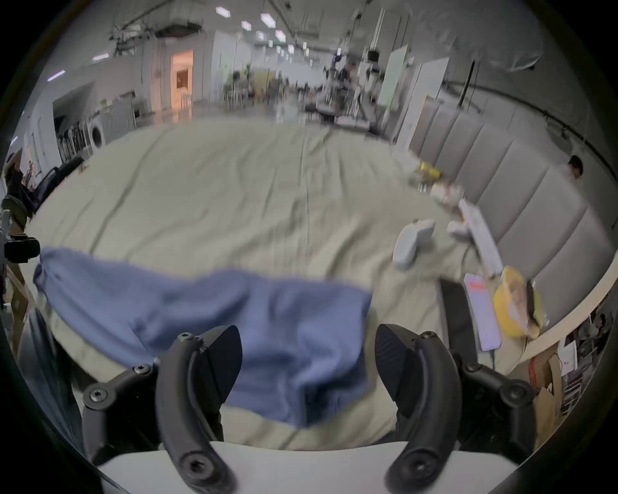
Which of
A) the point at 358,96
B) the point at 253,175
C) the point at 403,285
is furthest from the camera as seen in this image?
the point at 358,96

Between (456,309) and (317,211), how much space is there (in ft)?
1.016

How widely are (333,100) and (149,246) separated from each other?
451.5 centimetres

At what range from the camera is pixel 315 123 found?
9.129 feet

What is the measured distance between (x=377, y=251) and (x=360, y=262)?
4.6 centimetres

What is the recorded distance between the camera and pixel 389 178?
50.5cm

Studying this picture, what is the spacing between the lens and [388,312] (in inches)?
8.93

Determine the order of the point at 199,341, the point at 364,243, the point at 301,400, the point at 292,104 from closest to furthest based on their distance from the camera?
the point at 199,341 < the point at 301,400 < the point at 364,243 < the point at 292,104

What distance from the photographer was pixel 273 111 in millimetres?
3660

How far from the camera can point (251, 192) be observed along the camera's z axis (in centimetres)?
34.5

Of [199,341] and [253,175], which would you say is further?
[253,175]

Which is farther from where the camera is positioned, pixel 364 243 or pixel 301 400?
pixel 364 243

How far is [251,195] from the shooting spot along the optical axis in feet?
1.111

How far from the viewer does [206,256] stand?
0.767ft

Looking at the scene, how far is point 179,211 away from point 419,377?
1.249 feet

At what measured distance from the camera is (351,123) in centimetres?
222.7

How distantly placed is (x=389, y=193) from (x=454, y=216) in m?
0.247

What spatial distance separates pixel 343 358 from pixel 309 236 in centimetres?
19.1

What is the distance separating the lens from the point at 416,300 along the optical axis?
9.68 inches

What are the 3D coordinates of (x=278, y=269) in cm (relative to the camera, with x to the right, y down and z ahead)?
(-4.2, 3.0, 24.4)

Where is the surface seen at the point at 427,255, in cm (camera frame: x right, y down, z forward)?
(23.3, 1.6, 31.3)

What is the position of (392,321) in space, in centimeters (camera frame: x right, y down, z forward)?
(11.2, 10.1, 21.8)
